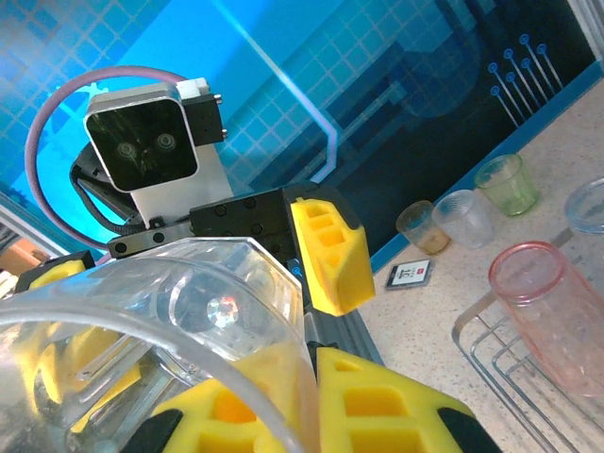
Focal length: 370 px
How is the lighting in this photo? The scene is brightly lit, with some glare and reflections on the clear surfaces.
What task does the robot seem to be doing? Handling clear cups near a rack
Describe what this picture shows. Robot grippers with yellow fingers are around a clear cup, beside a speckled counter holding several colored see-through cups and a wire rack, with a blue patterned backdrop behind.
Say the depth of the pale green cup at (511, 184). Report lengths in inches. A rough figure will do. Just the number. 21
